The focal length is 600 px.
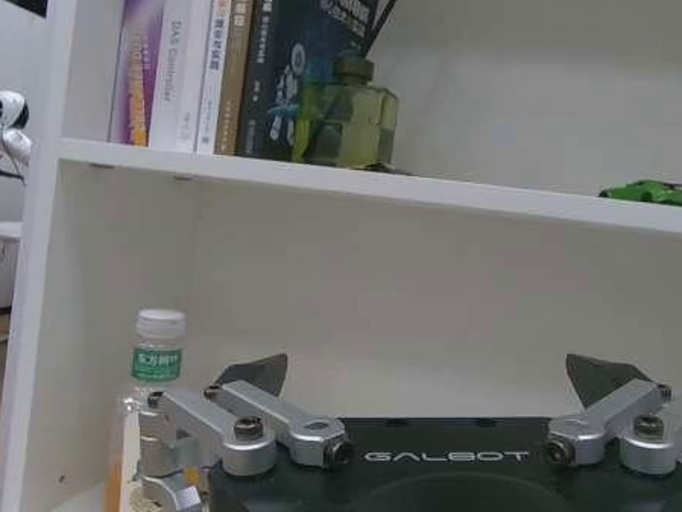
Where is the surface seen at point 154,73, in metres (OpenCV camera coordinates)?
(-0.175, -0.172, 0.570)

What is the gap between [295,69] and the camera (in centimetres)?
57.1

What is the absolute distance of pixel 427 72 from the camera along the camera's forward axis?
26.55 inches

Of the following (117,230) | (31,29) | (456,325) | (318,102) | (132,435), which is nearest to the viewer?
(132,435)

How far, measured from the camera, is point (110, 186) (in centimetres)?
60.1

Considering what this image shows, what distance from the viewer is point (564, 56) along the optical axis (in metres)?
0.63

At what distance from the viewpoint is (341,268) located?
71.1cm

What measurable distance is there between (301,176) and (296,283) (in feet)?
0.90

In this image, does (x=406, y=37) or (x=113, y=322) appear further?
(x=406, y=37)

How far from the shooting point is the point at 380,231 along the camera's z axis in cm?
69.6

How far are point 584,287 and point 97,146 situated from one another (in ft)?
1.65

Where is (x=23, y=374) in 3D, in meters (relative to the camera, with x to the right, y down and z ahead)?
(-0.274, 0.102, 0.549)

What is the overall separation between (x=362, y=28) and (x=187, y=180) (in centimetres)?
27.2

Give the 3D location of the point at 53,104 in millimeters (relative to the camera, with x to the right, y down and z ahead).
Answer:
(-246, -132, 530)

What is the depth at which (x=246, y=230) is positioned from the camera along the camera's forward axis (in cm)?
74.3

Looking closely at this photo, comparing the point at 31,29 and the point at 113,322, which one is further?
the point at 31,29

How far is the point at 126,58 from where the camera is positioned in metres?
0.58

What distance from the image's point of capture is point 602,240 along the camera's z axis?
62.6 centimetres

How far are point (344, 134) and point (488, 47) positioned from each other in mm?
217

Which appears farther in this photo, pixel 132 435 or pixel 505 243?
pixel 505 243

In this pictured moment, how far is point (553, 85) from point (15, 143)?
9.224 feet

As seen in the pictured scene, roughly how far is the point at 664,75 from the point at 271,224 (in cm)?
47.5

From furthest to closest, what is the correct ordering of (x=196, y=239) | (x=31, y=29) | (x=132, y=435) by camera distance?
(x=31, y=29) → (x=196, y=239) → (x=132, y=435)
